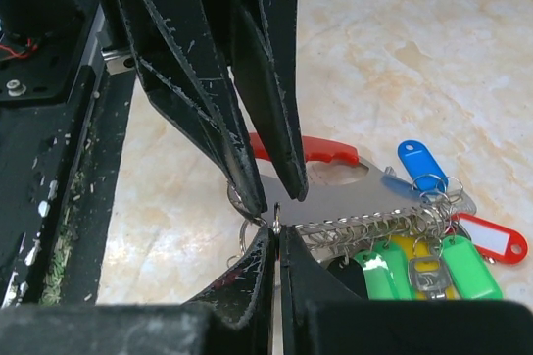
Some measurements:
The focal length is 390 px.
To bring the red grip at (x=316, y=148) horizontally closer to the blue-tagged key at (x=425, y=173), is moving it leftward in the image the wrong way?
Options: no | yes
Answer:
yes
If I put my fingers on the right side of the blue-tagged key at (x=425, y=173), from the camera's view, are they between the blue-tagged key at (x=425, y=173) and the red grip?
Options: no | yes
Answer:
no
